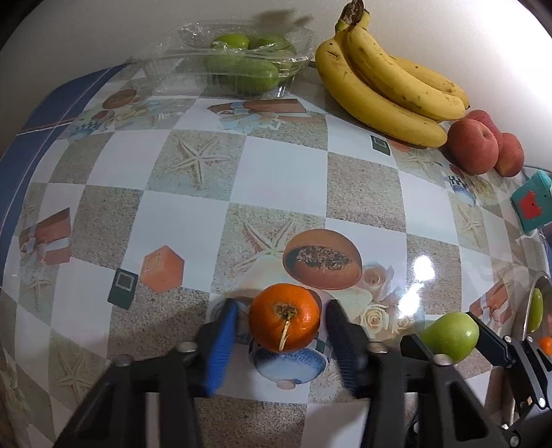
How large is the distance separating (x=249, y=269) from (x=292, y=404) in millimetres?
89

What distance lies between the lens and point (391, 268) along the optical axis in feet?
0.476

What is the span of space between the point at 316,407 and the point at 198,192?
6.41 inches

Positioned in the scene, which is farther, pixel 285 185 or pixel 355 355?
pixel 285 185

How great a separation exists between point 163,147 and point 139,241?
0.268ft

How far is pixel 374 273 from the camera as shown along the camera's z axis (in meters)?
0.143

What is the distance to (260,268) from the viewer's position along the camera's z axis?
13.7cm

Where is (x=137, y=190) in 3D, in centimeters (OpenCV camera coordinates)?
(-10.5, -2.7, 14.8)

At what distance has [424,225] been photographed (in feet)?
0.532

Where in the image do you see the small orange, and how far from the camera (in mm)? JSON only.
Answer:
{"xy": [284, 322], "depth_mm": 96}

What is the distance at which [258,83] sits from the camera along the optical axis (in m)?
0.193

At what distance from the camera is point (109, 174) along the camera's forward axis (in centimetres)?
15.1

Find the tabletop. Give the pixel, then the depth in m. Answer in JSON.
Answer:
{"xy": [187, 220], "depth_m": 0.144}

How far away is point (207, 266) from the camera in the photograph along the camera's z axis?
0.440 feet

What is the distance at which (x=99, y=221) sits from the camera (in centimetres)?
13.6

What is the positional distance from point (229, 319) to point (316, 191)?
0.107 m

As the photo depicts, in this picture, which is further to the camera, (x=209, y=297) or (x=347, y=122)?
(x=347, y=122)

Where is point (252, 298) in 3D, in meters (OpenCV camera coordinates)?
(-0.014, 0.044, 0.130)

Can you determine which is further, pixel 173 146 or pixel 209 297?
pixel 173 146
